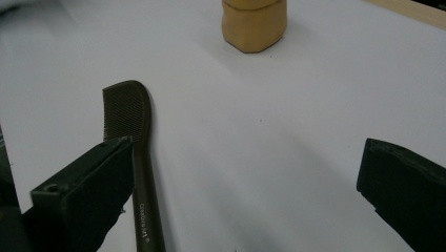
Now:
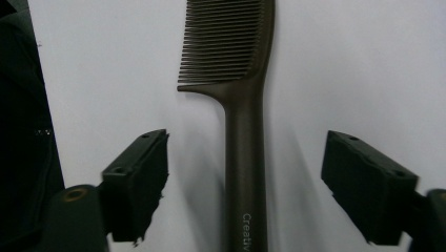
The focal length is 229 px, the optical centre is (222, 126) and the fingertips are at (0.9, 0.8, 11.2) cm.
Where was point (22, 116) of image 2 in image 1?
out of view
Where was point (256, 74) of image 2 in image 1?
[143, 135]
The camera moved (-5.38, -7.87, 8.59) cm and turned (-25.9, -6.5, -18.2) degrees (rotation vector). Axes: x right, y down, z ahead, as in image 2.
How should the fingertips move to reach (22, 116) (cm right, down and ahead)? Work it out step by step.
In image 1: out of view, so can't triangulate
Depth by eye: about 22.8 cm
Right of the camera: about -20.1 cm
Down from the camera: about -1.1 cm
Offset = (right, down, depth) - fingertips = (-20.1, -1.1, 22.8) - (0.9, 0.8, 11.2) = (-21.0, -1.9, 11.6) cm
Between the fingers? no
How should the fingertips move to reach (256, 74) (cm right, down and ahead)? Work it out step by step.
In image 1: (143, 135)
Lens distortion: small
Corrected for the turn = (143, 135) rotated by (25.9, 6.5, 18.2) degrees = (183, 5)
Shift in x = 183 - 256 = -73 px
Pixels from centre = 183 - 222 = -39 px
Depth = (focal length * move right - pixels from centre * move ahead) / shift = (229 * (-5.38) - (-39) * 8.59) / (-73) = (-1232.02 - (-335.01)) / (-73) = -897.01 / (-73) = 12.3 cm
Right of the camera = (x - centre x) * depth / focal length = (256 - 222) * 12.3 / 229 = 1.8 cm
Down from the camera = (y - centre y) * depth / focal length = (74 - 126) * 12.3 / 229 = -2.8 cm
Offset = (right, down, depth) - fingertips = (1.8, -2.8, 12.3) - (0.9, 0.8, 11.2) = (0.9, -3.6, 1.1) cm
Between the fingers? no
